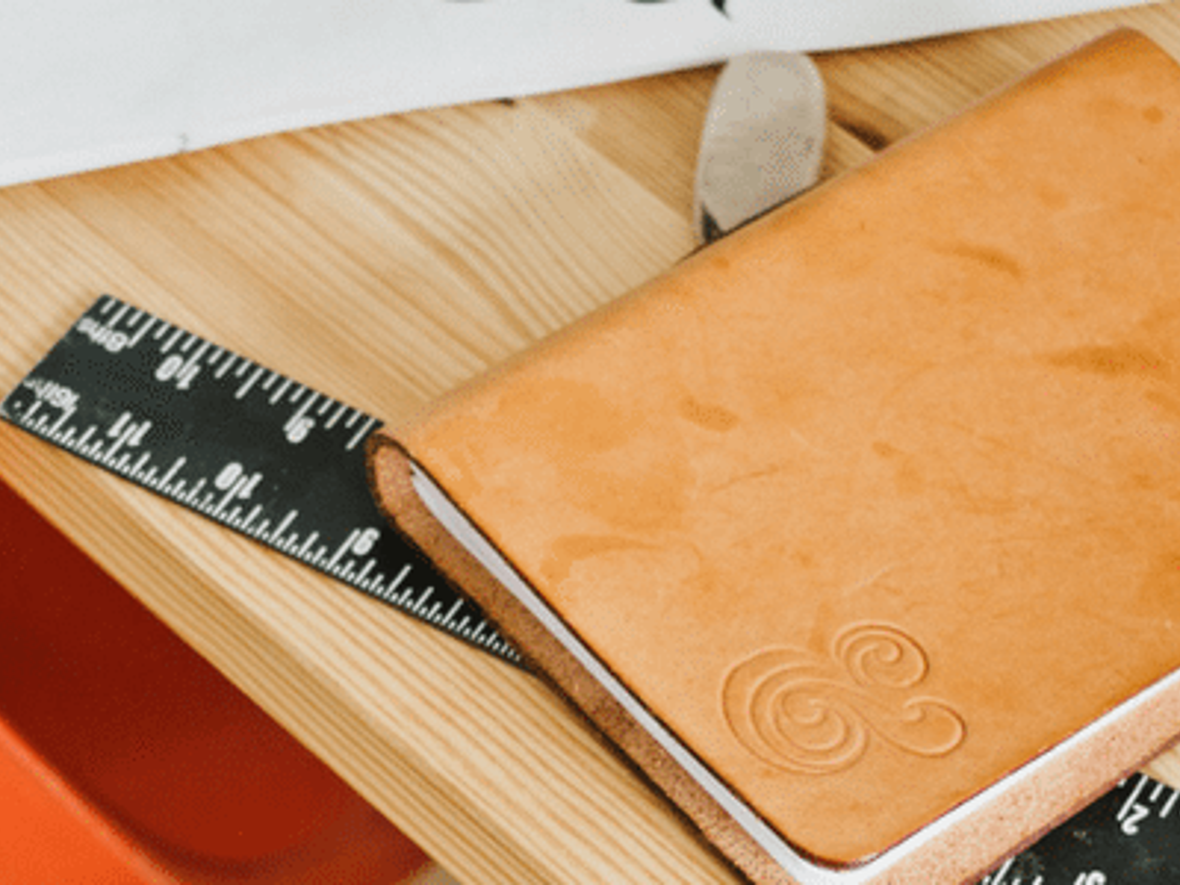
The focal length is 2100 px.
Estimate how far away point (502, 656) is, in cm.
44.6
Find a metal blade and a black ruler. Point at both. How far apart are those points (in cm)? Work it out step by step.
Metal blade: pixel (759, 140), depth ≈ 51.1 cm
Black ruler: pixel (234, 455), depth ≈ 47.0 cm
Offset across the image ≈ 14.7 cm
Depth offset = 51.1 − 47.0 = 4.1 cm
Straight-line distance = √(offset across the image² + depth offset²) = √(14.7² + 4.1²) = 15.3 cm
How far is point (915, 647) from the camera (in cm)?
41.0
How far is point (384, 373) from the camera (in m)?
0.483
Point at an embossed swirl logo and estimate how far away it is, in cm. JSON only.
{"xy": [839, 703], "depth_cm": 40.2}
